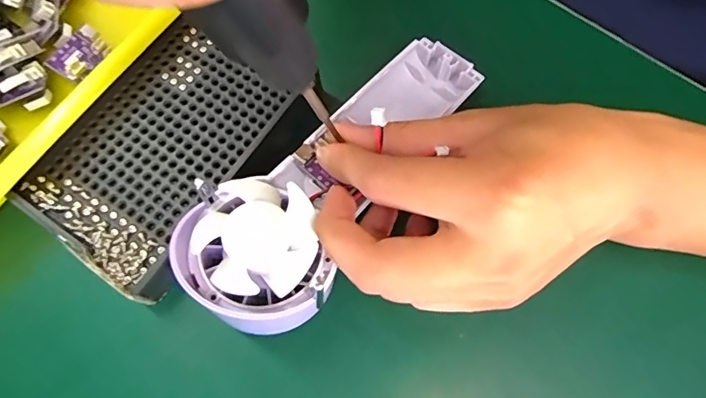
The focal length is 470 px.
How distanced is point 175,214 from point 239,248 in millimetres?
60

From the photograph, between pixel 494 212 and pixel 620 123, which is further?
pixel 620 123

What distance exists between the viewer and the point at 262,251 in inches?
7.05

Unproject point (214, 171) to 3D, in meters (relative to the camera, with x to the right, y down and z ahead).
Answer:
(-0.068, -0.013, 0.228)

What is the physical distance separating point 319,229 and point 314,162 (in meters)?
0.043

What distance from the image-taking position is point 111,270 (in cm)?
21.0

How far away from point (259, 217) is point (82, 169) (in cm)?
10.7

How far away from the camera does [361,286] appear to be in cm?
16.5

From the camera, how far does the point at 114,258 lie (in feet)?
0.696

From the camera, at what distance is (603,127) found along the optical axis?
18.4cm

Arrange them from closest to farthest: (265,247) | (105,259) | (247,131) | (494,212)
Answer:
(494,212) < (265,247) < (105,259) < (247,131)

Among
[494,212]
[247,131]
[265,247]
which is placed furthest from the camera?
[247,131]

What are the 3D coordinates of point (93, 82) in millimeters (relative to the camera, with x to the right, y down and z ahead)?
(-125, -56, 224)

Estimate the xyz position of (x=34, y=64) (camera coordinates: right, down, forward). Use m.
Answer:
(-0.163, -0.069, 0.238)

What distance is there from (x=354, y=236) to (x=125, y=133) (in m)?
0.138

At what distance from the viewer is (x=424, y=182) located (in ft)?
0.522

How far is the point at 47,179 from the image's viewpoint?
0.739ft

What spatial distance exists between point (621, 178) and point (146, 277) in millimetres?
199

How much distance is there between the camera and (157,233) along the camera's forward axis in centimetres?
21.8

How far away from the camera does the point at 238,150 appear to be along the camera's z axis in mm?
231

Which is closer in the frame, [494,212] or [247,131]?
[494,212]

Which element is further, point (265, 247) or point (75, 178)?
point (75, 178)

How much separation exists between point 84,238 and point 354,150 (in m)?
0.132
